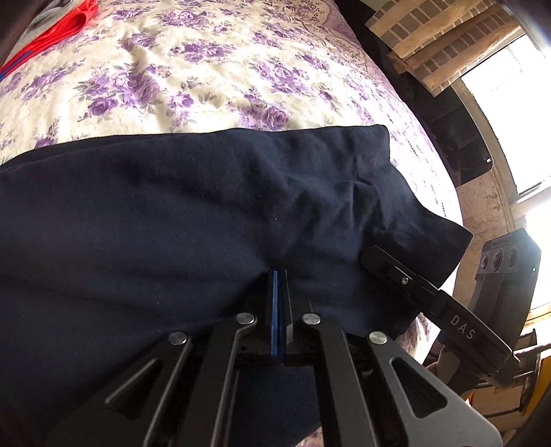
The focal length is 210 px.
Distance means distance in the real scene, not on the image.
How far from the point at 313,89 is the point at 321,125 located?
64mm

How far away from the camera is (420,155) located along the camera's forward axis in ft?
0.99

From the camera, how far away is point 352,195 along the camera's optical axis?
14.3 cm

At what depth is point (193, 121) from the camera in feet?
0.38

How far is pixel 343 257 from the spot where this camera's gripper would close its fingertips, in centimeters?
4.8

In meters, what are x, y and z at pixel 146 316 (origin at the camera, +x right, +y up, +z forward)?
(-0.055, -0.039, 0.074)

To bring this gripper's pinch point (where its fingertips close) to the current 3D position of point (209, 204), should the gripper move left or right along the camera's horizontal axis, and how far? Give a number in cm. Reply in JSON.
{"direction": "left", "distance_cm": 3.1}

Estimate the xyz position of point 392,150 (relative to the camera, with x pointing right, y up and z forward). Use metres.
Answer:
(0.154, 0.098, 0.233)

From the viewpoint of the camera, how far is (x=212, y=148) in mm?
95

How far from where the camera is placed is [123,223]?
0.08 m

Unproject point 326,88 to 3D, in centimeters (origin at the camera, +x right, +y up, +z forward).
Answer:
(6.3, 16.5, 20.9)

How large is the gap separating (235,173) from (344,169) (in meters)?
0.09

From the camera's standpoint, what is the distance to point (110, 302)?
6.7 centimetres

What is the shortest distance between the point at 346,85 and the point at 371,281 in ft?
0.87

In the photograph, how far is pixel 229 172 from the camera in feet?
0.33

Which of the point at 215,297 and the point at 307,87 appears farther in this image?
the point at 307,87

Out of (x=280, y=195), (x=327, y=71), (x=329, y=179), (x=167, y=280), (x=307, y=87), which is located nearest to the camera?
(x=167, y=280)

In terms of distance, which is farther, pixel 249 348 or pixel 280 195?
pixel 280 195

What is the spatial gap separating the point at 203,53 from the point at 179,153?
138 mm

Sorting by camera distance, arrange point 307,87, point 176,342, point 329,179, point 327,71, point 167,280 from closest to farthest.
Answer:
point 176,342, point 167,280, point 329,179, point 307,87, point 327,71

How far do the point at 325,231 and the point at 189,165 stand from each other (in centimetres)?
8.6

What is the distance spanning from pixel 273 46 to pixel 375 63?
466mm

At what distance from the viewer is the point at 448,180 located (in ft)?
1.21

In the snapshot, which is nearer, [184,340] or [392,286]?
[184,340]

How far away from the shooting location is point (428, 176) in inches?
11.14

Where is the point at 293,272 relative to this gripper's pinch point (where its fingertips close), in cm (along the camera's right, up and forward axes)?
(1.1, 0.8, -1.3)

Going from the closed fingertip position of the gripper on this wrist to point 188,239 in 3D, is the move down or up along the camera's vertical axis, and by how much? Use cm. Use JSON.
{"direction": "up", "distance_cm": 2.9}
